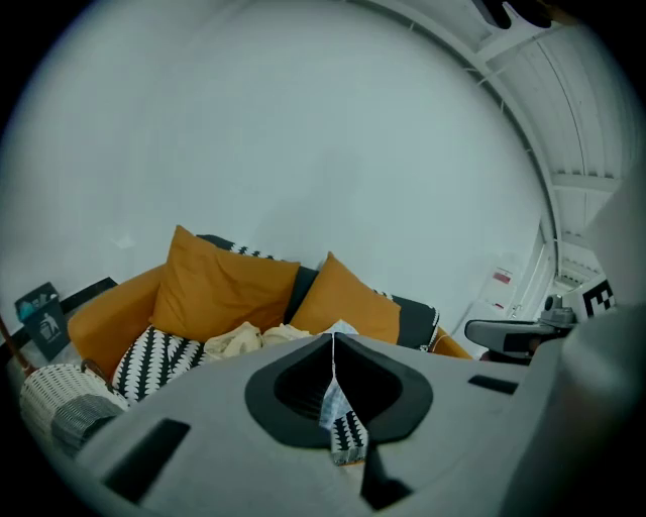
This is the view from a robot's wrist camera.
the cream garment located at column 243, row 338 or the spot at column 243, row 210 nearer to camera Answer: The cream garment located at column 243, row 338.
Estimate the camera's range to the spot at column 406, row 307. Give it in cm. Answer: 85 cm.
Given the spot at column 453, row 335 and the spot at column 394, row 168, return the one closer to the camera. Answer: The spot at column 394, row 168.
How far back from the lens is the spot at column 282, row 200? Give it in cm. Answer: 65 cm.
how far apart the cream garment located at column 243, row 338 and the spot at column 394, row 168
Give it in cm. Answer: 93 cm.
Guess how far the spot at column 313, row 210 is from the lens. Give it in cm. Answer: 68 cm.
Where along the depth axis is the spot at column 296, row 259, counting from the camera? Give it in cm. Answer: 73 cm.
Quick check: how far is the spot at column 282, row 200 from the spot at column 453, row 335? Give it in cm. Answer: 176 cm.
